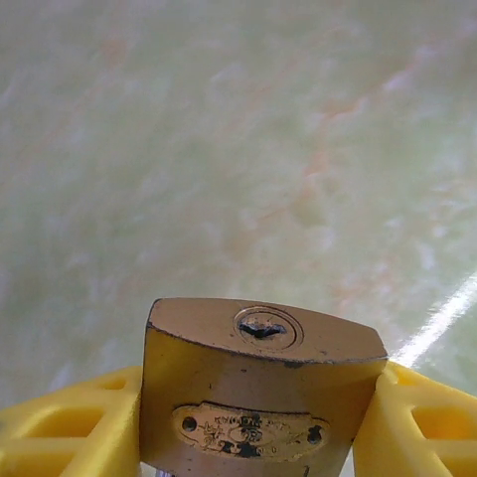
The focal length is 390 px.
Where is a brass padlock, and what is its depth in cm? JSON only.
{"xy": [258, 390], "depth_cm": 7.1}
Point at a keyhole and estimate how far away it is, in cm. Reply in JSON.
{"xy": [258, 330], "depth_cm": 7.6}
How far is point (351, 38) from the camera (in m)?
0.206
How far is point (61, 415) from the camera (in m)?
0.068
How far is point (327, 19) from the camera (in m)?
0.207
